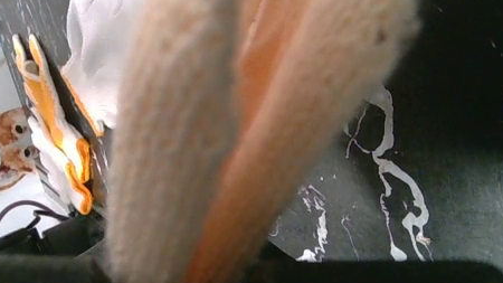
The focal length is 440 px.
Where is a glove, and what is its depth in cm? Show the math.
Location: (64, 148)
Edge pixels: (15, 35), (90, 210)
Size in pixels = √((90 − 15)² + (210 − 35)²) = 190 px
Real size ≈ 26.2 cm
Distance = focal length × real size ÷ size in pixels = 440 × 26.2 ÷ 190 = 60.7 cm
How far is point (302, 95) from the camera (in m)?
0.07
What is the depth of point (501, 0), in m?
0.12
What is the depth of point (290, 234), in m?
0.23
